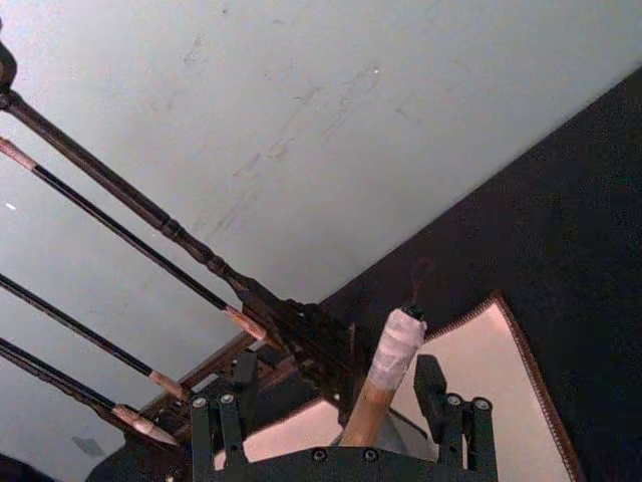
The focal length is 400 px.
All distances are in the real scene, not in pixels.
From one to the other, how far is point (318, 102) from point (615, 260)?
0.874ft

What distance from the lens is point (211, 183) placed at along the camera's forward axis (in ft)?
1.417

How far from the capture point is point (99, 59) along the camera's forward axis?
0.370 m

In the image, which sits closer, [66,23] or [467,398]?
[467,398]

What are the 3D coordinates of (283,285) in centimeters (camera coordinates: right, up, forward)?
(-4.5, -5.6, 50.3)

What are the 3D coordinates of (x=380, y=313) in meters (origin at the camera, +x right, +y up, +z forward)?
(0.060, -0.071, 0.386)

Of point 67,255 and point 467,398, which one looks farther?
point 67,255

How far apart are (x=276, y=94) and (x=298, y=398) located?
0.964 ft

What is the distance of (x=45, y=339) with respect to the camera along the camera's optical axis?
61.4cm

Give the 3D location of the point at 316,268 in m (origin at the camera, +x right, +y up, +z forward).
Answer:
(-0.003, -0.033, 0.481)

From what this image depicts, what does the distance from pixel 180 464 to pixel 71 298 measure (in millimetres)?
286

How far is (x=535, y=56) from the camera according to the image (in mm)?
332

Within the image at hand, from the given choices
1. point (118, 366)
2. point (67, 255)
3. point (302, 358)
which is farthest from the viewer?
point (118, 366)

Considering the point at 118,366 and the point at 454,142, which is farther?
the point at 118,366

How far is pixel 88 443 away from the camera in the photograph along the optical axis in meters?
0.786

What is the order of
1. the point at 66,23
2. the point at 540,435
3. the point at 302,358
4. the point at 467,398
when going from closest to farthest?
the point at 540,435
the point at 467,398
the point at 302,358
the point at 66,23

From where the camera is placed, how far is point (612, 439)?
18.1cm

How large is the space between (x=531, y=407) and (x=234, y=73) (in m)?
0.348

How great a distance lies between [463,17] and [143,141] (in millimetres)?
325

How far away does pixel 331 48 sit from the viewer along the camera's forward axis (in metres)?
0.345

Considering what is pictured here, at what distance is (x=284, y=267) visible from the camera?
0.486 meters

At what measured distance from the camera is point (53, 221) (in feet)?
1.584

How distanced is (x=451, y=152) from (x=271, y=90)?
184 millimetres
